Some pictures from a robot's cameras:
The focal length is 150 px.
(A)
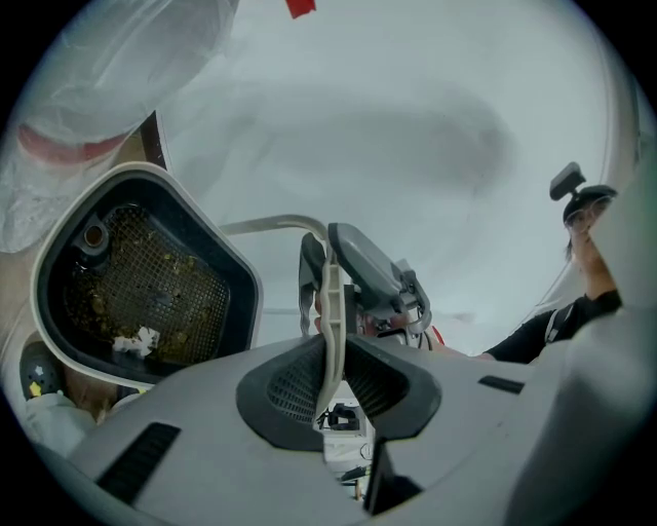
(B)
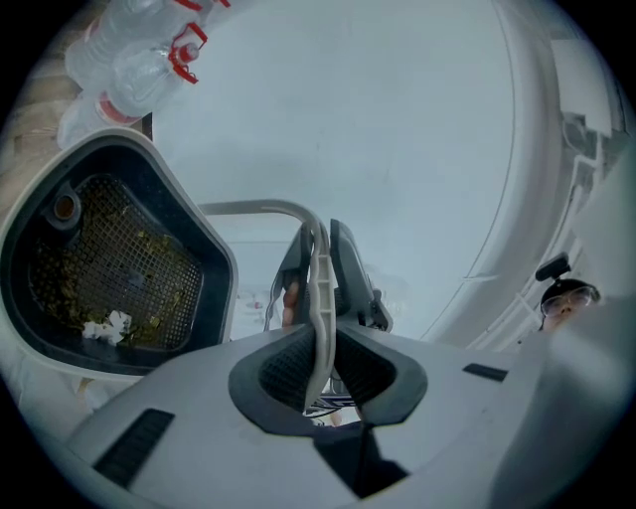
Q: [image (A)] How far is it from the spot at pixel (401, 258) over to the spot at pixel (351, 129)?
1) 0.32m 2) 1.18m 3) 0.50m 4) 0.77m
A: 1
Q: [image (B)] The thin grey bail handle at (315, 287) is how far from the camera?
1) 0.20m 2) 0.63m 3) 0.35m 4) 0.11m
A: 4
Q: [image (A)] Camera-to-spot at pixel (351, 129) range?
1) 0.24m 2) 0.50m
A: 1
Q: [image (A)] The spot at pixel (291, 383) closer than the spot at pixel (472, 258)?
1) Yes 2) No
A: 1
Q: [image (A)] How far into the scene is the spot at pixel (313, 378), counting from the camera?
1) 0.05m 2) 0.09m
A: 2
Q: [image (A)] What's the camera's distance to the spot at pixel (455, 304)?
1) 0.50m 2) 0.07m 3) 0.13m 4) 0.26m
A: 1
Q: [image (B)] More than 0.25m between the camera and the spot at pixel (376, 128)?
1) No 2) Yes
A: 2
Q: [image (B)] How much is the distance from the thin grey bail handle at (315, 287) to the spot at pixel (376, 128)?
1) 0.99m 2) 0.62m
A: 2
